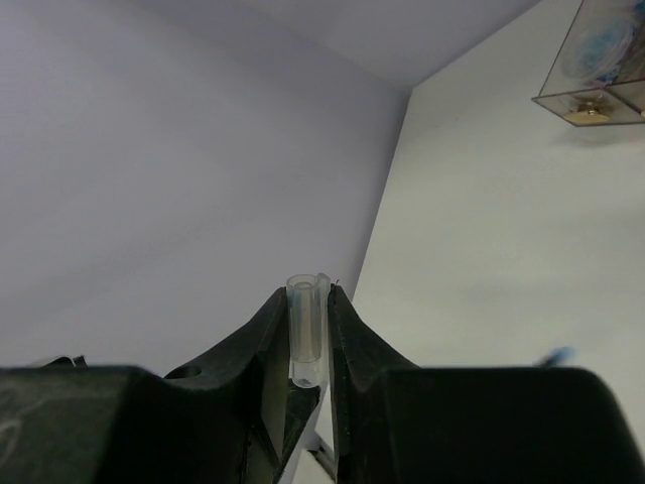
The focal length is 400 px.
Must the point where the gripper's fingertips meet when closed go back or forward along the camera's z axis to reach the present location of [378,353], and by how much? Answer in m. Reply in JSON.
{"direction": "back", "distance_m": 0.064}

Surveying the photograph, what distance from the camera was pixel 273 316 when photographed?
11.1 centimetres

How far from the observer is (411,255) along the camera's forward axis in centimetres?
61.7

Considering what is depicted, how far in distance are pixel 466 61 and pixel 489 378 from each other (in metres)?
0.744

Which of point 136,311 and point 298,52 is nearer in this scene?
point 136,311

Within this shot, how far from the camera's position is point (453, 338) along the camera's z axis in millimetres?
473

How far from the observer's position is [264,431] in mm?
76

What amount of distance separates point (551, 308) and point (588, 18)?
275 millimetres

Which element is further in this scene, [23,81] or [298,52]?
[298,52]

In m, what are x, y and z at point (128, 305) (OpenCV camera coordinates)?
(-0.312, 0.096, 0.631)

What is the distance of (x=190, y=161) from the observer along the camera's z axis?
679 millimetres

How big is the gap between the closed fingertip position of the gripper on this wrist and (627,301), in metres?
0.293

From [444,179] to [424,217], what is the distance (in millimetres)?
64

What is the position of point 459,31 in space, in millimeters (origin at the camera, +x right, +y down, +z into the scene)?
(219, -347, 642)

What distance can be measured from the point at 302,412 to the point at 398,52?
71.9 cm

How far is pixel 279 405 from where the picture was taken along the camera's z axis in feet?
0.320

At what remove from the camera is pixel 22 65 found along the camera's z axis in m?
0.597

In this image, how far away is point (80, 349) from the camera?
23.72 inches

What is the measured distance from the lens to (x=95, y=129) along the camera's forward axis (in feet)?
2.061

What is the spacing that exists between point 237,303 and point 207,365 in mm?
634

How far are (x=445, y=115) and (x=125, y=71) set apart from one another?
53.7cm

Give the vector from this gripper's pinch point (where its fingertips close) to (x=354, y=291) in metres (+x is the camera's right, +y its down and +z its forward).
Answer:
(0.064, 0.072, 0.627)

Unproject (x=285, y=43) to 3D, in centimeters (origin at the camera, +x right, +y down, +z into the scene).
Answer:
(-7.3, -38.3, 75.4)

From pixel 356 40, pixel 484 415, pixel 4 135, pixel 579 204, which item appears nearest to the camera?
pixel 484 415

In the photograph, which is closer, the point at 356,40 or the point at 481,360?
the point at 481,360

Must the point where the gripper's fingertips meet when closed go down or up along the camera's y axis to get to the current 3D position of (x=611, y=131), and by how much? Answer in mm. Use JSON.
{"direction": "up", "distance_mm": 127}

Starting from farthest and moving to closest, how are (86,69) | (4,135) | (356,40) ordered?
(356,40)
(86,69)
(4,135)
